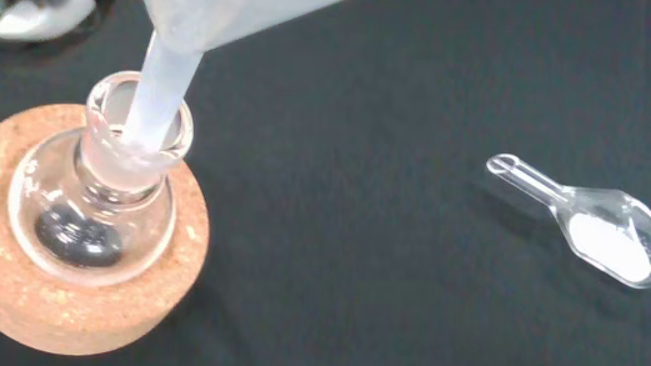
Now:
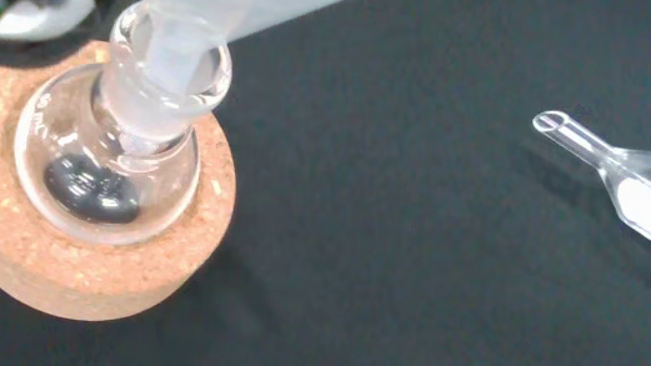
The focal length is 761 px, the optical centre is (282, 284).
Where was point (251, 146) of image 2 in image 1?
[225, 192]
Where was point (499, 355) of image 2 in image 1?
out of view
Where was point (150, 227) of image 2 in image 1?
[130, 270]
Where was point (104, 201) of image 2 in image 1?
[89, 248]
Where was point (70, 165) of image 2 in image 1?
[58, 217]
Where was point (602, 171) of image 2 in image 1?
[553, 208]
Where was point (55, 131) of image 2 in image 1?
[44, 188]
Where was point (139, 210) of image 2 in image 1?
[120, 254]
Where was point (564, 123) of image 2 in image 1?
[515, 164]
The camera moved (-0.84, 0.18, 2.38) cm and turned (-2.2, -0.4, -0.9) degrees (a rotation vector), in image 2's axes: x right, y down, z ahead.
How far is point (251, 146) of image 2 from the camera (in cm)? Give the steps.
In image 1: (225, 192)
Lens distortion: small
Without the rotation = (225, 192) rotated by (2.2, 0.4, 0.9) degrees = (232, 161)
Disparity in x = 232 - 251 = -19 px
Pixels from centre = 232 - 282 = -50 px
Depth = (focal length * move right - pixels from centre * move ahead) / disparity = (761 * (-0.84) - (-50) * 2.38) / (-19) = (-639.24 - (-119)) / (-19) = -520.24 / (-19) = 27.4 cm
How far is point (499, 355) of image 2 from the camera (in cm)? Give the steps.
In image 1: out of view, so can't triangulate
Depth ≈ 29.2 cm
